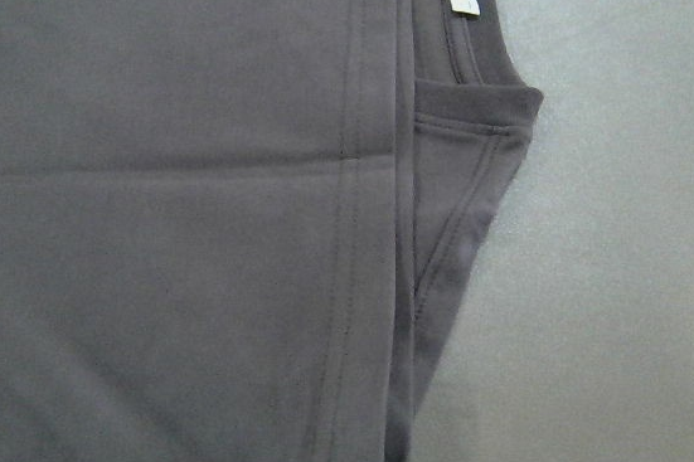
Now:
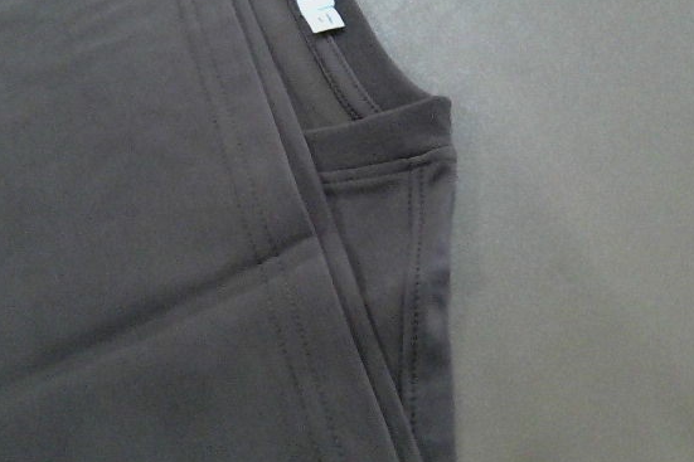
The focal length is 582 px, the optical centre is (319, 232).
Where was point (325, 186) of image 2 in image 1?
[416, 124]
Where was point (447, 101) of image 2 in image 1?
[541, 94]
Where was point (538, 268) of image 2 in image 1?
[566, 244]
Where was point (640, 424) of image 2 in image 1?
[605, 388]
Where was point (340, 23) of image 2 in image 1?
[477, 11]
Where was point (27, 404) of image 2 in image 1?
[119, 189]
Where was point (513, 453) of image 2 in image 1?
[490, 368]
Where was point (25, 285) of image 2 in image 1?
[153, 106]
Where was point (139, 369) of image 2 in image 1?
[216, 196]
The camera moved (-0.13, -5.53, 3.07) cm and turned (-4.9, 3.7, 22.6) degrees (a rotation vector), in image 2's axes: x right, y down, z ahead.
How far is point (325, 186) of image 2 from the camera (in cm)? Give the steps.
In image 1: (416, 124)
Lens distortion: small
With the camera's turn undone = (416, 124) rotated by (4.9, -3.7, -22.6) degrees = (321, 51)
Parallax in y = 51 - 186 = -135 px
Pixels from centre = 51 - 232 = -181 px
Depth = (focal length * move down - pixels from centre * move ahead) / parallax = (582 * (-5.53) - (-181) * 3.07) / (-135) = (-3218.46 - (-555.67)) / (-135) = -2662.79 / (-135) = 19.7 cm
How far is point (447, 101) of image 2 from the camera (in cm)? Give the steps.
In image 1: (541, 94)
Lens distortion: small
With the camera's turn undone = (541, 94) rotated by (4.9, -3.7, -22.6) degrees = (426, -25)
Parallax in y = -25 - 101 = -126 px
Pixels from centre = -25 - 232 = -257 px
Depth = (focal length * move down - pixels from centre * move ahead) / parallax = (582 * (-5.53) - (-257) * 3.07) / (-126) = (-3218.46 - (-788.99)) / (-126) = -2429.47 / (-126) = 19.3 cm
